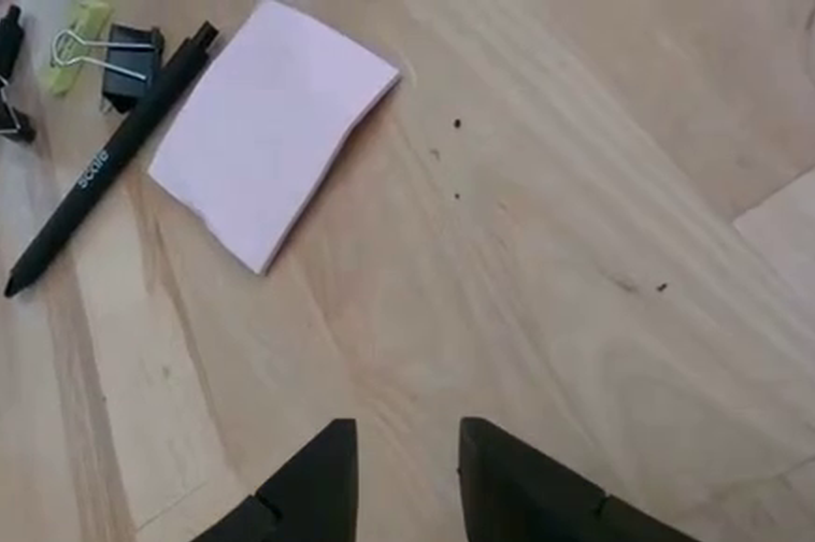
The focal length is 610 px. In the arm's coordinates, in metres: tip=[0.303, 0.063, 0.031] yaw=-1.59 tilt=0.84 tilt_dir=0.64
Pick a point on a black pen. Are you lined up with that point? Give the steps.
Black pen: at (176, 77)
Spot straight below the gripper: (488, 458)
Offset right in the picture ≈ -0.112 m
Offset up in the picture ≈ 0.148 m
Picture right, in the arm's axes = (cos(yaw), sin(yaw)) = (cos(-1.59), sin(-1.59)) = (-0.019, -1.000)
Picture up, in the arm's axes = (-sin(yaw), cos(yaw)) = (1.000, -0.019)
Move = offset right × picture right + offset up × picture up = -0.112 × (-0.019, -1.000) + 0.148 × (1.000, -0.019) = (0.150, 0.109) m
Target = tip + move = (0.303, 0.063) + (0.150, 0.109) = (0.453, 0.172) m
Distance to move = √(0.150² + 0.109²) = 0.185 m
Lined up (within 0.02 m)? 0.185 ≥ 0.02, so no
